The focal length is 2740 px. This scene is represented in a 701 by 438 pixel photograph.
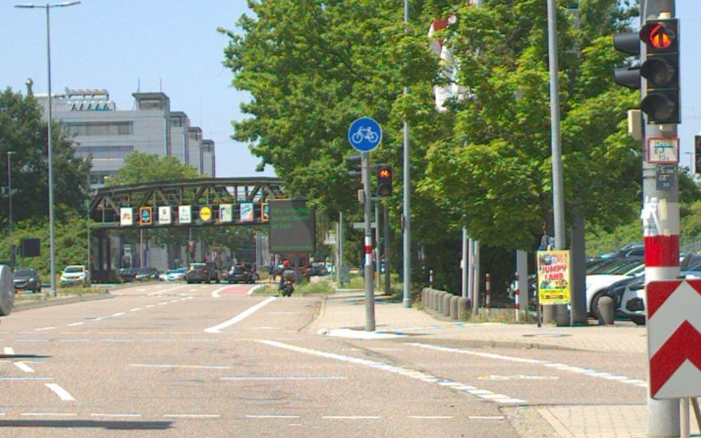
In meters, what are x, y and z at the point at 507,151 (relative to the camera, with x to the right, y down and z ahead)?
(2.71, -1.16, 47.44)

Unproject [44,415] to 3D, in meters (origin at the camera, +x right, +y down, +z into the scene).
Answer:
(-2.61, 1.66, 23.37)

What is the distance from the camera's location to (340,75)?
78711 mm

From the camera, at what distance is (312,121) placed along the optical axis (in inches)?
3108

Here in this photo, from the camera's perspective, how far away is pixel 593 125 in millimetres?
48811

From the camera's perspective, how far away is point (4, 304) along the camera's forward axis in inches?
1420

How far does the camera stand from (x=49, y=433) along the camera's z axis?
2148cm

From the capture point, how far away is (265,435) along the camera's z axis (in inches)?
849

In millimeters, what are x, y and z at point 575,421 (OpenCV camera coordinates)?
(1913, 1714, 23224)

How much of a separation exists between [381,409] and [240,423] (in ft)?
7.03

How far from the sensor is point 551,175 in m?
47.7

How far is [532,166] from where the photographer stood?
1864 inches

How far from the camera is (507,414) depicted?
23867 mm
